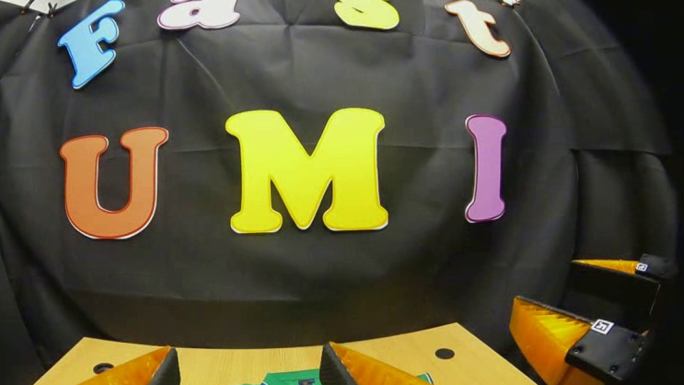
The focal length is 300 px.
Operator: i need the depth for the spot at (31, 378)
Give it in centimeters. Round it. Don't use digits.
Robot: twenty-nine centimetres
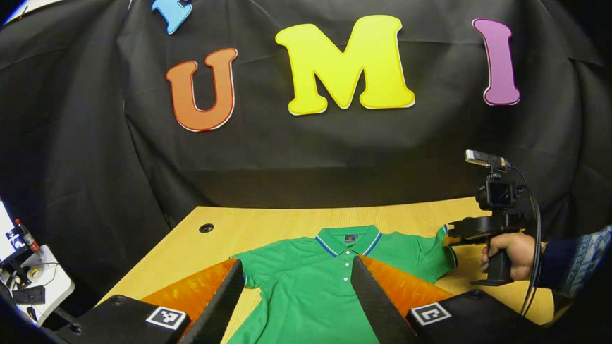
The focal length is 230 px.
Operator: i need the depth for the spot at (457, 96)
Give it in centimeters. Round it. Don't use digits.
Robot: forty-seven centimetres
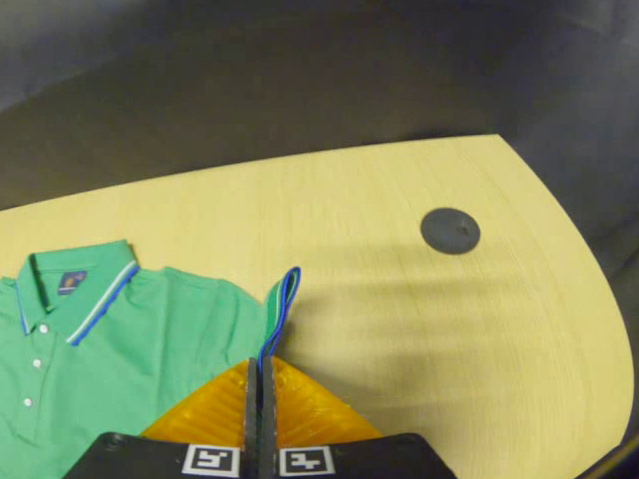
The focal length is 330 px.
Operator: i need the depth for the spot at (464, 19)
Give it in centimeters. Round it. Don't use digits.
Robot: twenty centimetres
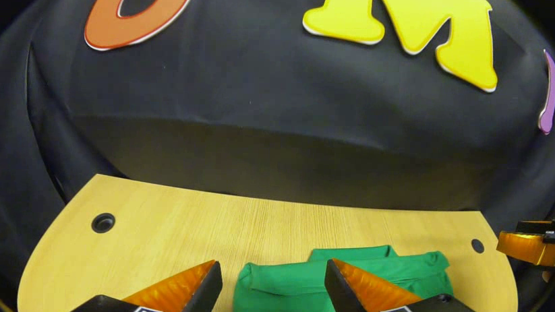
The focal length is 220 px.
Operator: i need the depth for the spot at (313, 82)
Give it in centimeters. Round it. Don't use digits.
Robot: twenty-seven centimetres
